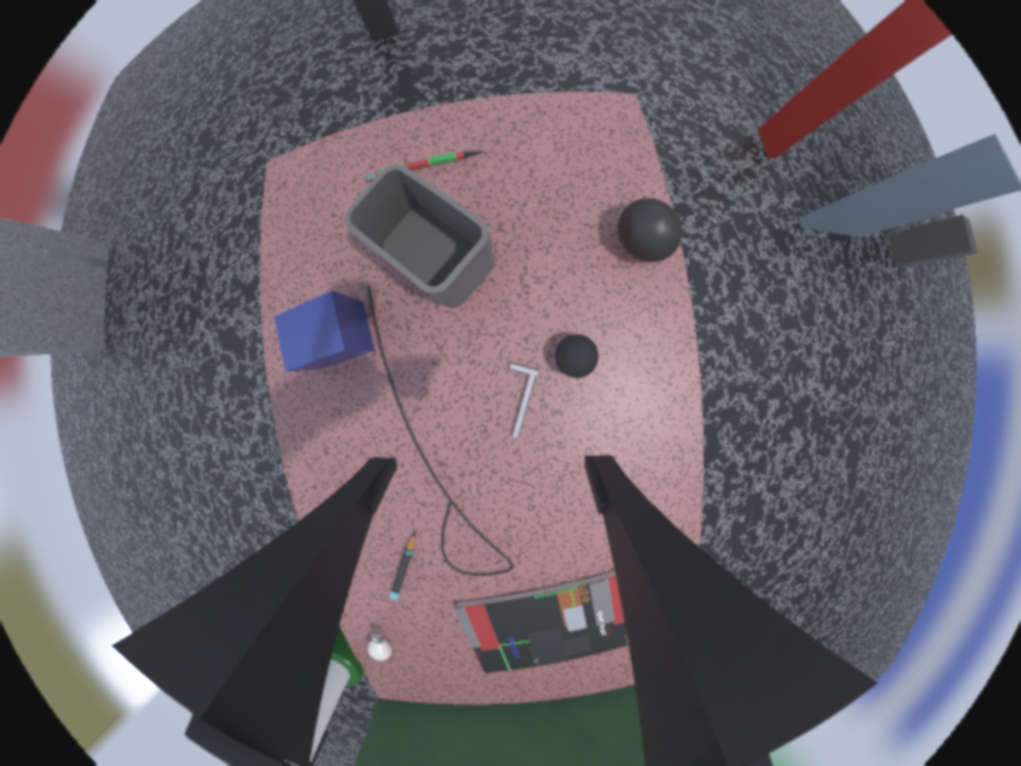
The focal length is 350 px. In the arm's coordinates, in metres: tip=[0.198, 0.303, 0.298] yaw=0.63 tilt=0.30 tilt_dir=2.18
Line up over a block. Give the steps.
Block: at (324, 332)
Where the gripper would land: (505, 391)
Gap right in the image ≈ -0.160 m
Gap up in the image ≈ 0.062 m
Image right, in the arm's axes = (cos(yaw), sin(yaw)) = (cos(0.63), sin(0.63)) = (0.808, 0.589)
Image up, in the arm's axes = (-sin(yaw), cos(yaw)) = (-0.589, 0.808)
Move = gap right × image right + gap up × image up = -0.160 × (0.808, 0.589) + 0.062 × (-0.589, 0.808) = (-0.166, -0.044) m
Goal = tip + move = (0.198, 0.303) + (-0.166, -0.044) = (0.032, 0.259) m
Length of the move = √((-0.166)² + (-0.044)²) = 0.172 m
Already lined up (within 0.02 m)? 0.172 ≥ 0.02, so no
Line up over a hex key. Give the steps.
Hex key: at (525, 395)
Where the gripper would land: (505, 391)
Gap right in the image ≈ 0.019 m
Gap up in the image ≈ -0.003 m
Image right, in the arm's axes = (cos(yaw), sin(yaw)) = (cos(0.63), sin(0.63)) = (0.808, 0.589)
Image up, in the arm's axes = (-sin(yaw), cos(yaw)) = (-0.589, 0.808)
Move = gap right × image right + gap up × image up = 0.019 × (0.808, 0.589) + (-0.003) × (-0.589, 0.808) = (0.017, 0.009) m
Goal = tip + move = (0.198, 0.303) + (0.017, 0.009) = (0.215, 0.312) m
Length of the move = √(0.017² + 0.009²) = 0.019 m
Already lined up (within 0.02 m)? 0.019 < 0.02, so yes
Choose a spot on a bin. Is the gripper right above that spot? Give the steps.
Bin: at (423, 234)
Where the gripper would land: (505, 391)
Gap right in the image ≈ -0.084 m
Gap up in the image ≈ 0.168 m
Image right, in the arm's axes = (cos(yaw), sin(yaw)) = (cos(0.63), sin(0.63)) = (0.808, 0.589)
Image up, in the arm's axes = (-sin(yaw), cos(yaw)) = (-0.589, 0.808)
Move = gap right × image right + gap up × image up = -0.084 × (0.808, 0.589) + 0.168 × (-0.589, 0.808) = (-0.167, 0.086) m
Goal = tip + move = (0.198, 0.303) + (-0.167, 0.086) = (0.031, 0.389) m
Length of the move = √((-0.167)² + 0.086²) = 0.188 m
Lined up (within 0.02 m)? 0.188 ≥ 0.02, so no
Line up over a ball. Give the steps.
Ball: at (576, 356)
Where the gripper would land: (505, 391)
Gap right in the image ≈ 0.064 m
Gap up in the image ≈ 0.034 m
Image right, in the arm's axes = (cos(yaw), sin(yaw)) = (cos(0.63), sin(0.63)) = (0.808, 0.589)
Image up, in the arm's axes = (-sin(yaw), cos(yaw)) = (-0.589, 0.808)
Move = gap right × image right + gap up × image up = 0.064 × (0.808, 0.589) + 0.034 × (-0.589, 0.808) = (0.032, 0.065) m
Goal = tip + move = (0.198, 0.303) + (0.032, 0.065) = (0.230, 0.368) m
Length of the move = √(0.032² + 0.065²) = 0.072 m
Already lined up (within 0.02 m)? 0.072 ≥ 0.02, so no
